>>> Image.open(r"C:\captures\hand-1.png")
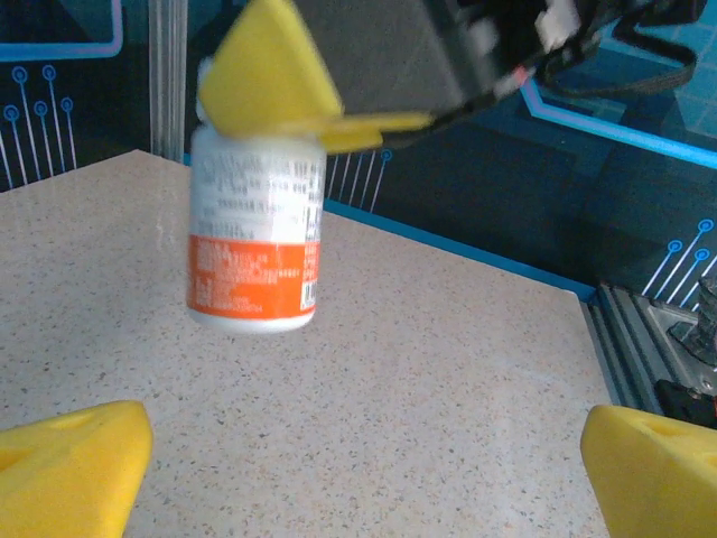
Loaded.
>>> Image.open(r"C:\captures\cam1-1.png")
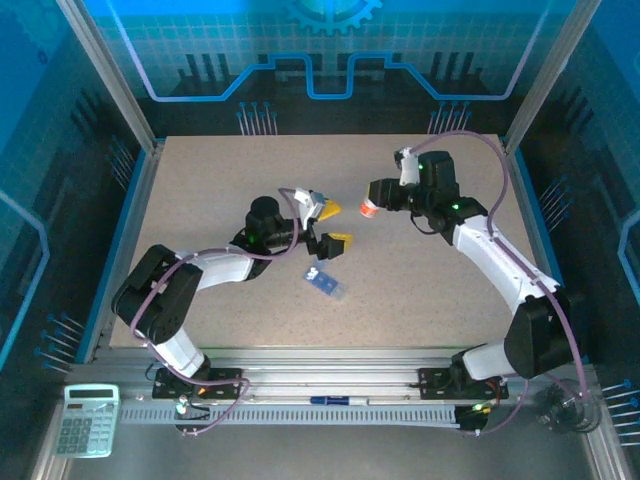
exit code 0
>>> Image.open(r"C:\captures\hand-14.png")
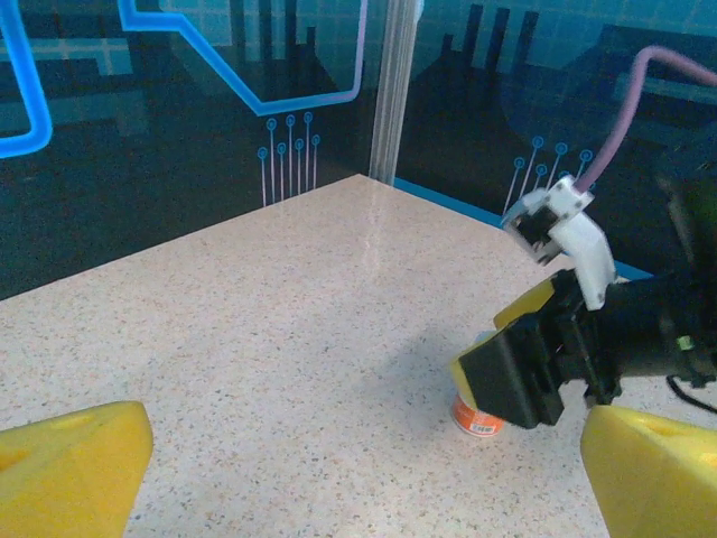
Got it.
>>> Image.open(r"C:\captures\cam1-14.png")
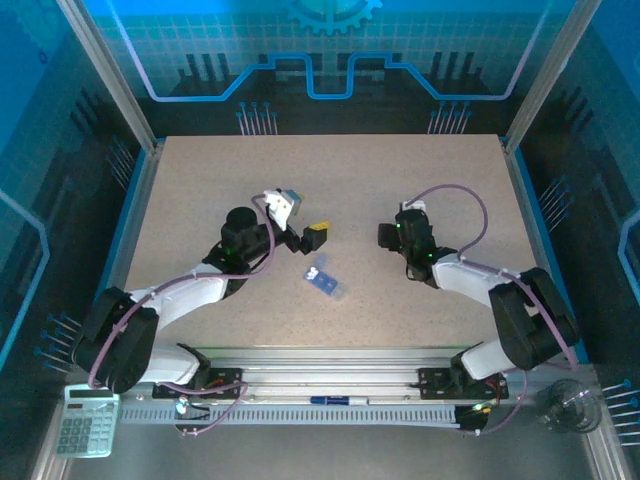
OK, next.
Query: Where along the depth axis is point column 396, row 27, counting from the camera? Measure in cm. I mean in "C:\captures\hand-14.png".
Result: 71.8 centimetres
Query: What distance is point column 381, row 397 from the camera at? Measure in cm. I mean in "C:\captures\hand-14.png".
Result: 38.6 centimetres
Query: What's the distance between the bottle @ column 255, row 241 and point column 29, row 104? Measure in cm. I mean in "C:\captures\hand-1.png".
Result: 54.5 centimetres
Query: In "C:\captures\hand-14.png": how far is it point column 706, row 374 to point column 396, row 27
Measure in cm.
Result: 68.1 centimetres
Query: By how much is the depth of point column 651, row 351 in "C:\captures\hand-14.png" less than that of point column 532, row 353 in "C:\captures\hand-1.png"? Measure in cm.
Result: 22.9 centimetres
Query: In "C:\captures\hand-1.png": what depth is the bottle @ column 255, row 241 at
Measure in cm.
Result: 12.8 centimetres
